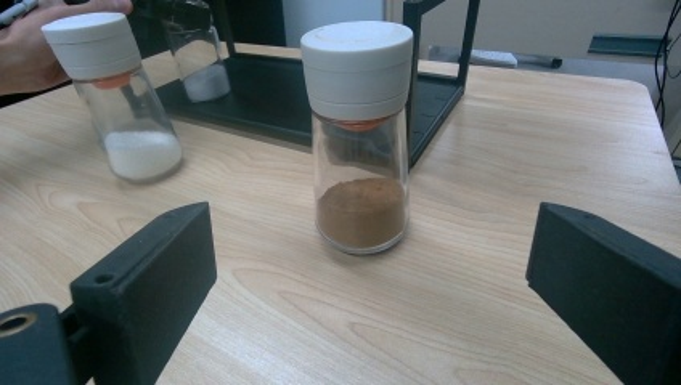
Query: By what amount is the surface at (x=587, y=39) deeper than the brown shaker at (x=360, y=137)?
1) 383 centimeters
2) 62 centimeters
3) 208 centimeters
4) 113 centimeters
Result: 4) 113 centimeters
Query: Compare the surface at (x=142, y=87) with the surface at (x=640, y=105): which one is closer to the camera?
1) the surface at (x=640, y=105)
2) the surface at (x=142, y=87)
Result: 2) the surface at (x=142, y=87)
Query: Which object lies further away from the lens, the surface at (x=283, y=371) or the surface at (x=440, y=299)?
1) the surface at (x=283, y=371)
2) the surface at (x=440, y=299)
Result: 2) the surface at (x=440, y=299)
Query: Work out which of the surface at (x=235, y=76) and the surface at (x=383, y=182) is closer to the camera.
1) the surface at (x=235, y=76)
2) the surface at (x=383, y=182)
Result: 2) the surface at (x=383, y=182)
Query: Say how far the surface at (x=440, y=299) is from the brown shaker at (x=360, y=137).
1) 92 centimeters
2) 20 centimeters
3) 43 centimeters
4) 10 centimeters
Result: 4) 10 centimeters
